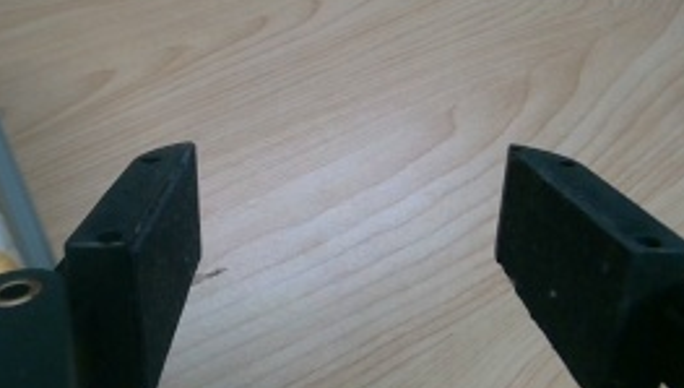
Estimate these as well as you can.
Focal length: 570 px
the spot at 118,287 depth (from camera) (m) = 0.069
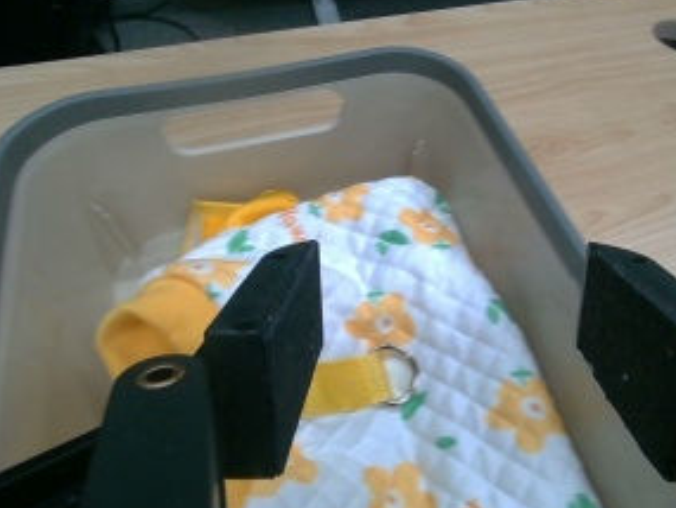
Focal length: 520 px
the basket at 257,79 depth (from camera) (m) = 0.230
